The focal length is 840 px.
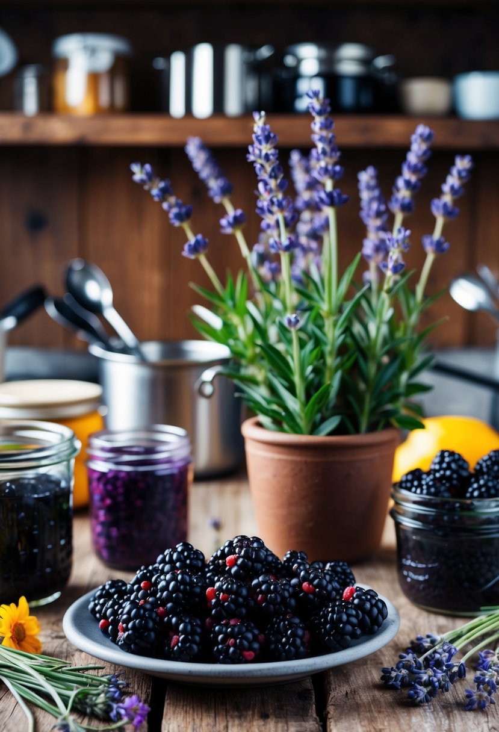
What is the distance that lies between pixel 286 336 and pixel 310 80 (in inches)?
32.8

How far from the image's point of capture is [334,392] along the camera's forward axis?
947 mm

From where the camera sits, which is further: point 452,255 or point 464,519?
point 452,255

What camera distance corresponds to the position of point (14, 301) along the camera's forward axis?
1.51m

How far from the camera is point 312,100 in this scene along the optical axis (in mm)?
876

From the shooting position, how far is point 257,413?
1.00m

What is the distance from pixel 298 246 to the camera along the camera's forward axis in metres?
1.02

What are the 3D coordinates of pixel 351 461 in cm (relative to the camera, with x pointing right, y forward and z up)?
(11, 94, -11)

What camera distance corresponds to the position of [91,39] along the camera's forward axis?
1610mm

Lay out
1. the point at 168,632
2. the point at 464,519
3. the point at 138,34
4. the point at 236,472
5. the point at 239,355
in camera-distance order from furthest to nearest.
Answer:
the point at 138,34 > the point at 236,472 > the point at 239,355 > the point at 464,519 > the point at 168,632

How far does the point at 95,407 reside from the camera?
1264 millimetres

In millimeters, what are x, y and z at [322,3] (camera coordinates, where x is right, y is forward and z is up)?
(159, 1824, 785)

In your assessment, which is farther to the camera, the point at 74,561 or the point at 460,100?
the point at 460,100

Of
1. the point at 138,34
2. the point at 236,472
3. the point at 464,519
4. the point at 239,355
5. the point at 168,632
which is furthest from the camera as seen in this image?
the point at 138,34

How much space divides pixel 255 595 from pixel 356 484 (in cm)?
30

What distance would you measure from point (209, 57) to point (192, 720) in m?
1.27

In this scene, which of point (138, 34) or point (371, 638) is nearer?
point (371, 638)

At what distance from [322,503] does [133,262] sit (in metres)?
1.14

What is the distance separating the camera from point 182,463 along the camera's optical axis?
1.01 m

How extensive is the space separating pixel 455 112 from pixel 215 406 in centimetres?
85

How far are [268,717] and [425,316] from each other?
1435mm

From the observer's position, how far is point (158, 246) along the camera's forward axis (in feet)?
6.39

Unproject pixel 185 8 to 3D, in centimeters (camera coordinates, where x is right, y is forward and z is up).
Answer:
(-14, 185, 79)
